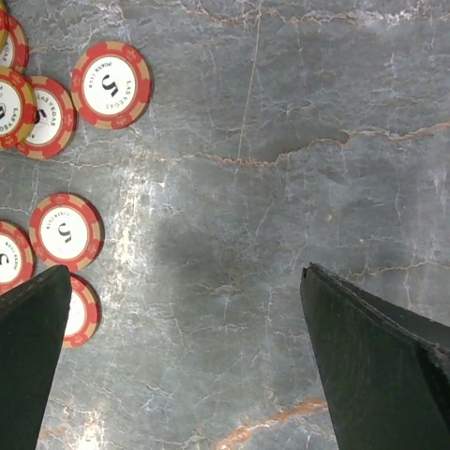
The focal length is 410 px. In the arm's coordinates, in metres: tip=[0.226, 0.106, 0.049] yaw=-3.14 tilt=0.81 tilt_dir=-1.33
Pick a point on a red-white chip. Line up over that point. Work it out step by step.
Red-white chip: at (66, 225)
Going straight down, the gripper lands at: (207, 253)
Error right in the image ≈ -0.071 m
Error up in the image ≈ 0.012 m
Image right, in the arm's axes = (cos(yaw), sin(yaw)) = (cos(-3.14), sin(-3.14)) = (-1.000, -0.002)
Image up, in the arm's axes = (-sin(yaw), cos(yaw)) = (0.002, -1.000)
Move = error right × image right + error up × image up = -0.071 × (-1.000, -0.002) + 0.012 × (0.002, -1.000) = (0.071, -0.012) m
New position = tip + move = (0.226, 0.106) + (0.071, -0.012) = (0.297, 0.094) m
Distance to move = √(0.071² + (-0.012)²) = 0.072 m
Lined up before moving (within 0.02 m)? 0.072 ≥ 0.02, so no
